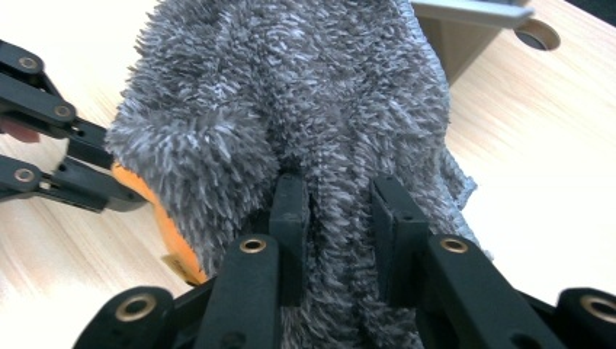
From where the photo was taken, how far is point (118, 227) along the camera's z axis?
0.204 m

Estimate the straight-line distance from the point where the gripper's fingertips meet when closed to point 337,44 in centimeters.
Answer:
6.2

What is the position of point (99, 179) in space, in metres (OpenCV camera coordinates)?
(-0.092, 0.002, 0.139)

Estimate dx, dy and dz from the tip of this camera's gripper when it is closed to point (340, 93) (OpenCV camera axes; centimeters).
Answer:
(0.4, -3.7, 0.6)

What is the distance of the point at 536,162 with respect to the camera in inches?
10.11

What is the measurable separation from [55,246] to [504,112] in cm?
35.6

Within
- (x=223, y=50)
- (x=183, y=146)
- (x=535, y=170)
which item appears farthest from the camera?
(x=535, y=170)

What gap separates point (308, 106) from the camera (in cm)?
10.7

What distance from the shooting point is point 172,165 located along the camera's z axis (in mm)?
86

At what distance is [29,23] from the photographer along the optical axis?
0.275m

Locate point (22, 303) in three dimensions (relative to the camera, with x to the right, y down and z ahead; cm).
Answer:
(-16.3, 7.4, 18.0)

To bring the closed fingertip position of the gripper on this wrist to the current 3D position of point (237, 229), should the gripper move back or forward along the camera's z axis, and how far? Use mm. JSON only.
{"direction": "back", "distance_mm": 18}

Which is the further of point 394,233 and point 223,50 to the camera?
point 223,50

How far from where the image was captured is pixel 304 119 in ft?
0.343

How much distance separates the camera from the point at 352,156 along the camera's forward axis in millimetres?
106

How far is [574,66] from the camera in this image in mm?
315

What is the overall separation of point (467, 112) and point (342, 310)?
0.796 ft

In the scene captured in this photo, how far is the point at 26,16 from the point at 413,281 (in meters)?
0.378

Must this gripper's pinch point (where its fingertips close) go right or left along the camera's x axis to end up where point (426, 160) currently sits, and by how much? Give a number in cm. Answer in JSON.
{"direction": "right", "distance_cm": 3.6}

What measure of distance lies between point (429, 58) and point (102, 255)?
0.213m

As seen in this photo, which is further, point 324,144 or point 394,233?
point 324,144

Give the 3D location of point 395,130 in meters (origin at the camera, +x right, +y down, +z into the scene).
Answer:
(0.030, -0.015, 0.108)

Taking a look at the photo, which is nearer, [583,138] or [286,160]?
[286,160]

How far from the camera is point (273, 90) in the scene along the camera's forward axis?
0.108 metres

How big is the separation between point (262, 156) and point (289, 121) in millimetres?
17

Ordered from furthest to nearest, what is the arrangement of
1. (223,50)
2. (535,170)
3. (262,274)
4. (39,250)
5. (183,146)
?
(535,170), (39,250), (223,50), (183,146), (262,274)

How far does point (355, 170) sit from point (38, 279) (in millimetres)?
205
